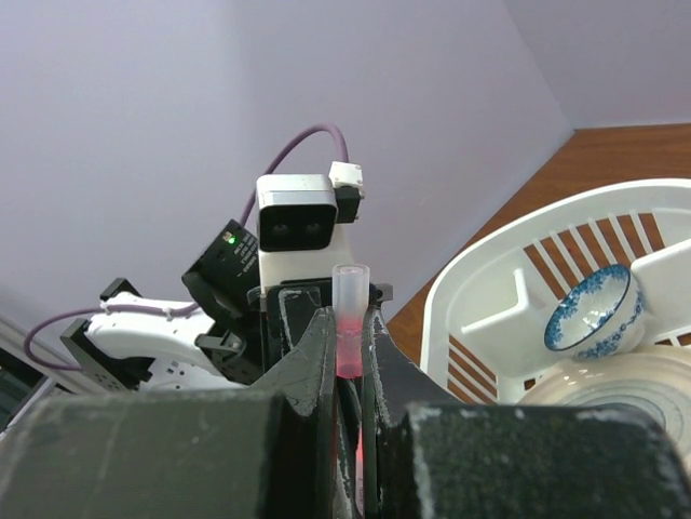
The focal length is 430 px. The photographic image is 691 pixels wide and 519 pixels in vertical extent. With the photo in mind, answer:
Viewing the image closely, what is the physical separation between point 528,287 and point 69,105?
2.366 ft

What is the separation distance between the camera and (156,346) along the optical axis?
1.413ft

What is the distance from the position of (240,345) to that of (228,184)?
0.464 meters

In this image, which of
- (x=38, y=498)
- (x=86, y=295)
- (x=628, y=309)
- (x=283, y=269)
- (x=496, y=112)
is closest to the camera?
(x=38, y=498)

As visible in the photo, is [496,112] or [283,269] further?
[496,112]

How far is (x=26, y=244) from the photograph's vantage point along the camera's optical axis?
68.1 cm

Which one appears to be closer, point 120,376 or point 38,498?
point 38,498

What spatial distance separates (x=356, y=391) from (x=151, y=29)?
69.1cm

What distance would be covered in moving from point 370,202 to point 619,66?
19.03 inches

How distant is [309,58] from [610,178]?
1.817 feet

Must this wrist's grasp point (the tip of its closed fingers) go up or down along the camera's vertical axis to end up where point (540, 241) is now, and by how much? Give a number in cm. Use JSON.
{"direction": "up", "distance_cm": 4.8}

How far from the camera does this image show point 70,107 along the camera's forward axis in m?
0.649

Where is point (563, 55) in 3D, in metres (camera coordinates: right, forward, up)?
(0.391, 0.784, 0.393)

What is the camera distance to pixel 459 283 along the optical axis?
55.4 centimetres

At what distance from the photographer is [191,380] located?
531mm

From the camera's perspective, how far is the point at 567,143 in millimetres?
881

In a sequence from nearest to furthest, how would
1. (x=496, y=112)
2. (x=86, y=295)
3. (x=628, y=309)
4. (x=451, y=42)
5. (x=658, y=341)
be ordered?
(x=628, y=309)
(x=658, y=341)
(x=86, y=295)
(x=451, y=42)
(x=496, y=112)

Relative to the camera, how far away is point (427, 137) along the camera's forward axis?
0.829 meters

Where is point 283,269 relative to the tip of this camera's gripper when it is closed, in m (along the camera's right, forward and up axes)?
(-0.039, 0.095, 0.016)

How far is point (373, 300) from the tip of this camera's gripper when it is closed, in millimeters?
87

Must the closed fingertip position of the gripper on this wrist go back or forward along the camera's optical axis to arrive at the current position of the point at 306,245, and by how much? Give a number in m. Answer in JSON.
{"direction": "forward", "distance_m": 0.093}

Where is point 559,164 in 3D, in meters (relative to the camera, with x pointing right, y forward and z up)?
(0.413, 0.845, 0.203)

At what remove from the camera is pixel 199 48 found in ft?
2.222

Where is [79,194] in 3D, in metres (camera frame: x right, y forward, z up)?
(-0.447, 0.683, 0.117)

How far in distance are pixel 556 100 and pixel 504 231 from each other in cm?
53.0

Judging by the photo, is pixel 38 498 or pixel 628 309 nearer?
pixel 38 498

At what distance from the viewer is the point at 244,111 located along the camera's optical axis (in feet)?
2.371
